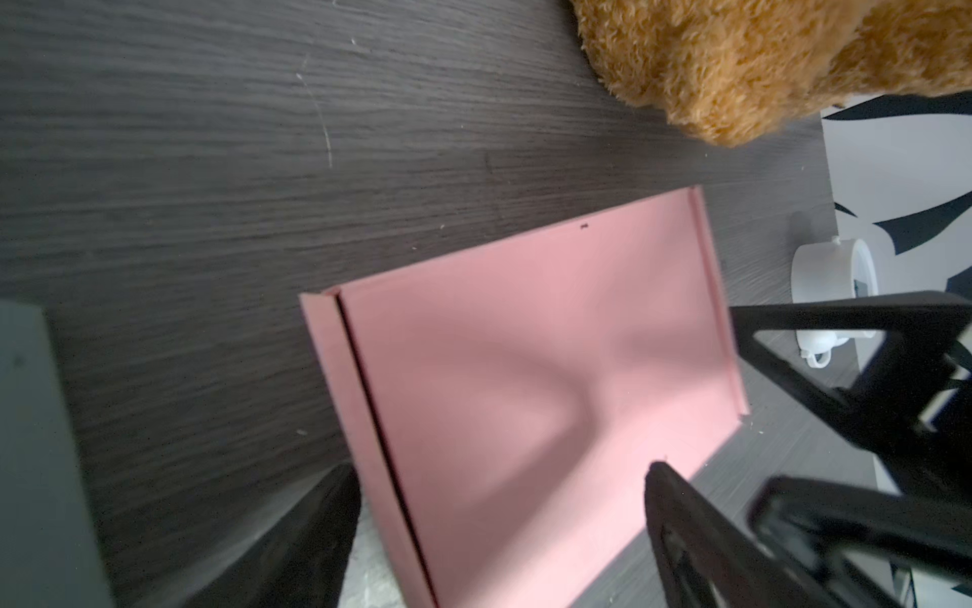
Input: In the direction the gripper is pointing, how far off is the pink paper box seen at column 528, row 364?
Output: Roughly 18 mm.
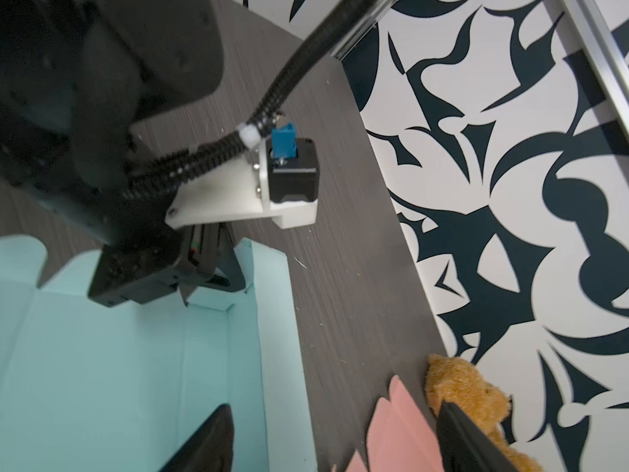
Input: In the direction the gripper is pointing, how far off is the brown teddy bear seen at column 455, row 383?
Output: Roughly 250 mm.
